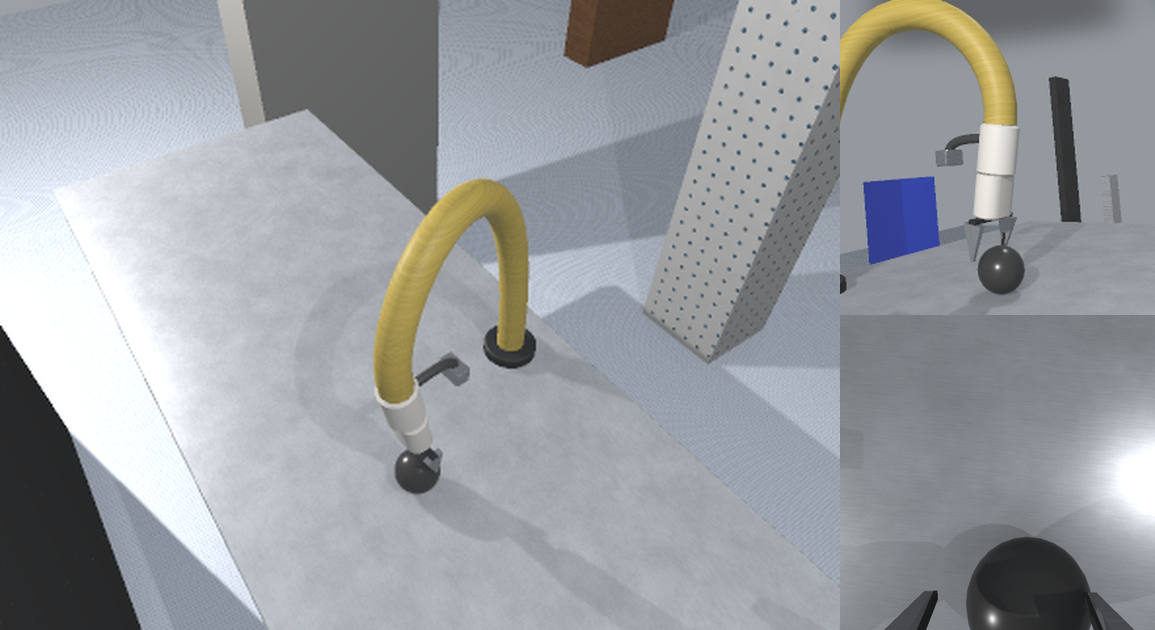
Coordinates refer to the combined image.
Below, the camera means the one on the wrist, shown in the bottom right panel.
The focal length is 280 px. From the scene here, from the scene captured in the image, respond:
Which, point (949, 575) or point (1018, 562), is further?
point (949, 575)

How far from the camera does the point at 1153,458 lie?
6.95 inches

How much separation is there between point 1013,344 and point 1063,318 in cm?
3.6

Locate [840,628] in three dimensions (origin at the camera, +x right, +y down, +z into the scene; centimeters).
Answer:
(-10.6, 10.5, 19.1)

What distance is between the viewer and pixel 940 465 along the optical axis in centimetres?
18.5

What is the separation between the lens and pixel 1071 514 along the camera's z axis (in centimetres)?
18.1

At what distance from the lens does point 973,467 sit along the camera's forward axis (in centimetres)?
18.4

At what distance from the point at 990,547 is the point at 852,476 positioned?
4.06 inches

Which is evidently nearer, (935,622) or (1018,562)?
(1018,562)

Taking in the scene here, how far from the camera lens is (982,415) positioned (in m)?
0.183

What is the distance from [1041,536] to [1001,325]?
141 millimetres

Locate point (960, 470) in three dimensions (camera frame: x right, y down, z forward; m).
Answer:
(-0.024, -0.001, 0.185)

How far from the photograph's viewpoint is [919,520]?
0.187 m

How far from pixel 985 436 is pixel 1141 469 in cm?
10.4

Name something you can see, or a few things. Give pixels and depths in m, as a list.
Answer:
- ball [1027,589]: 0.122 m

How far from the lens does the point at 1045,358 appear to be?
7.08 inches

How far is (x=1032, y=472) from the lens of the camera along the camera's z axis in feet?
0.596
